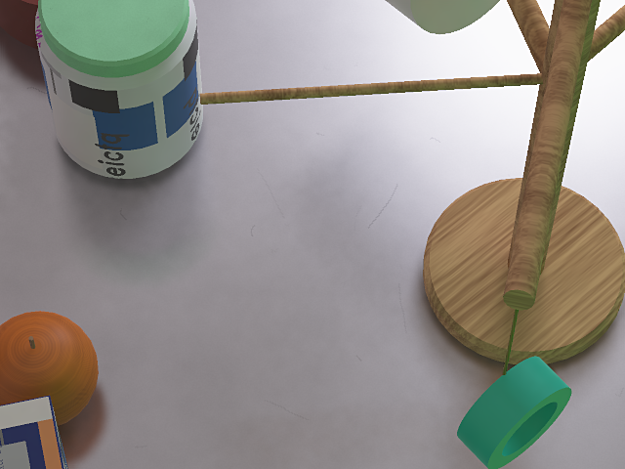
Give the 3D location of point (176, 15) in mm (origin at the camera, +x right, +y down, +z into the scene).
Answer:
(-71, -115, 1151)

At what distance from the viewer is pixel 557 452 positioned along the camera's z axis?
3.822ft

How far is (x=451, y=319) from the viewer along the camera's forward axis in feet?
3.894

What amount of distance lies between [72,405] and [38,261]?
0.112 metres

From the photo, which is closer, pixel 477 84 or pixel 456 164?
pixel 477 84

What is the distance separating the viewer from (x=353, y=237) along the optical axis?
1.225m

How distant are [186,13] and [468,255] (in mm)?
205

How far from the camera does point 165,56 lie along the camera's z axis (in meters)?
1.151

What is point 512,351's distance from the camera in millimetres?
1178

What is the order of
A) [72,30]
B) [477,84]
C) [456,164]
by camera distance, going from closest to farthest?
[477,84] → [72,30] → [456,164]

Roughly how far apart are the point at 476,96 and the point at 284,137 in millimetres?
114

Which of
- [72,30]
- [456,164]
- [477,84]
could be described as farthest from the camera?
[456,164]

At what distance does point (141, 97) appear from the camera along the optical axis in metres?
1.163

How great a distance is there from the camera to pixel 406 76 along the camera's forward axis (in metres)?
1.276

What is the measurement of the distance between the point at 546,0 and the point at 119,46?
0.290 m

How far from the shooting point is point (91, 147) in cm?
121.1

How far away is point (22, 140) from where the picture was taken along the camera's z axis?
4.115 feet

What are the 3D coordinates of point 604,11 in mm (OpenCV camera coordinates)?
(173, -132, 1298)

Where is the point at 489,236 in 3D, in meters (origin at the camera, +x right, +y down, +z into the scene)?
(0.098, 0.001, 1.210)

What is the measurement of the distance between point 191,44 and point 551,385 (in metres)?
0.343

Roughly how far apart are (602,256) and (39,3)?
0.335m

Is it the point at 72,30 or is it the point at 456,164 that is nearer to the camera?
the point at 72,30

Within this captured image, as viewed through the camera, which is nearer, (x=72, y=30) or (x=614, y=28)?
(x=614, y=28)
